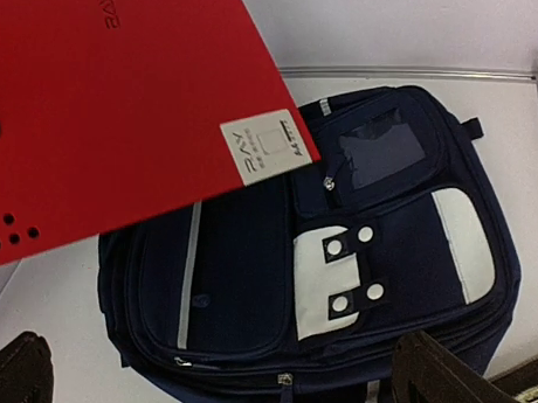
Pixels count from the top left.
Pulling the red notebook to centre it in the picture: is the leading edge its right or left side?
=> Right
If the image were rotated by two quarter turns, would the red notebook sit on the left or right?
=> Right
